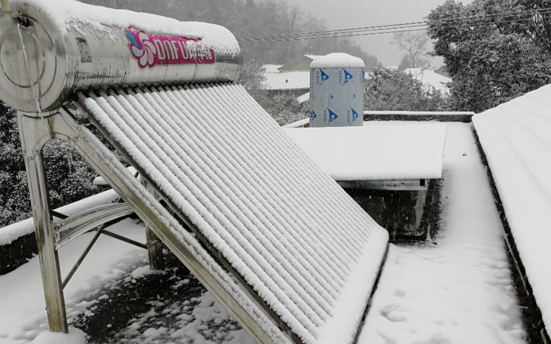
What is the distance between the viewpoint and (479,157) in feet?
34.3

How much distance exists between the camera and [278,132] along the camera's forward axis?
5.48m

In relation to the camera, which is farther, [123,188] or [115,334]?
[115,334]

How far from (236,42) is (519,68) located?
71.3ft

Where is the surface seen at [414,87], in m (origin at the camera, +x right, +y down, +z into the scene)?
(7.72, -4.70, 28.44)

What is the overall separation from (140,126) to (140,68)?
0.58 metres

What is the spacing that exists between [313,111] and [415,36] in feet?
229

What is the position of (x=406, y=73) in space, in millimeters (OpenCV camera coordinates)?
(7613, -5747, 29750)

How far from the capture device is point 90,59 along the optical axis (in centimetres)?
339

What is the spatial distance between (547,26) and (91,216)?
85.8ft

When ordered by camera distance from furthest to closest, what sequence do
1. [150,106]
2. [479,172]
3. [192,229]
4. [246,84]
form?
[246,84]
[479,172]
[150,106]
[192,229]

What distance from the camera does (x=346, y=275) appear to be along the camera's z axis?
4086 millimetres

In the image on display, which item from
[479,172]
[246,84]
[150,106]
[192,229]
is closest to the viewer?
[192,229]

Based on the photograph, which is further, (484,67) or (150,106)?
(484,67)

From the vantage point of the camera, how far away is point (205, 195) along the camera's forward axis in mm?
3572

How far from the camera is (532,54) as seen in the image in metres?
23.5

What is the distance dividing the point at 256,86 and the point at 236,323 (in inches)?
1451

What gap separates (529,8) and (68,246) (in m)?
25.6

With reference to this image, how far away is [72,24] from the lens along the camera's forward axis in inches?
128

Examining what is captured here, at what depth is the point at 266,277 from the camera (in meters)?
3.29

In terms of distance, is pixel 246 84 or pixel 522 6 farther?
pixel 246 84

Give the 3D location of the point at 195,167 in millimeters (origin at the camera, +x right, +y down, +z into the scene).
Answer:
(-584, -31, 3709)

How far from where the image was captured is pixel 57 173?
58.1ft
